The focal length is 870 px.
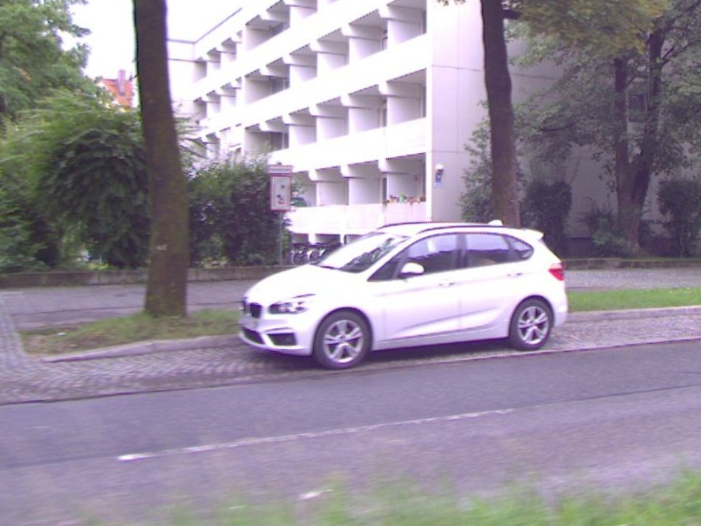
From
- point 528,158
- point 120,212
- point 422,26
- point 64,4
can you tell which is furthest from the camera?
point 64,4

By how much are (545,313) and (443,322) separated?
1532 millimetres

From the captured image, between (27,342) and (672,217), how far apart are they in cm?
2247

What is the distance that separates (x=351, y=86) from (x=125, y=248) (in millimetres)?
15433

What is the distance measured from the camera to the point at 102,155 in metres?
19.2

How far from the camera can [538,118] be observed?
25.0 metres

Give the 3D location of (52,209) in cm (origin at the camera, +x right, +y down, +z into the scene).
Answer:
(-702, -127, 2165)

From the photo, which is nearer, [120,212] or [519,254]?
[519,254]

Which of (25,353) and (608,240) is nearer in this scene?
(25,353)

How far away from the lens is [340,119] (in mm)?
37316

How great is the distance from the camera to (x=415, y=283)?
10419 mm

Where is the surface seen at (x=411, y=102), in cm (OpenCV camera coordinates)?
(221, -557, 3103)

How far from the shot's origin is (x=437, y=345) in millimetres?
10982

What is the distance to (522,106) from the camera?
2520 cm

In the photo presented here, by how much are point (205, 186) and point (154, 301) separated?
26.5 feet

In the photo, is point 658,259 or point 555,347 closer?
point 555,347

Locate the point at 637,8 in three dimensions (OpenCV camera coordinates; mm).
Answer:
(4570, -3883, 13229)

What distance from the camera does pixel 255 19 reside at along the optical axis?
4595cm

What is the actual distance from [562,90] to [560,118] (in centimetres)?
93

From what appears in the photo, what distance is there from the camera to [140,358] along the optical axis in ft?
33.9

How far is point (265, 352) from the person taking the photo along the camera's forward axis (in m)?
10.6

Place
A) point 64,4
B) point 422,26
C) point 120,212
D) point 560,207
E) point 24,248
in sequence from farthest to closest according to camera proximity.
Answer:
point 64,4 > point 422,26 > point 560,207 > point 24,248 > point 120,212

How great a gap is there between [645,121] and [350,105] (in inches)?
470
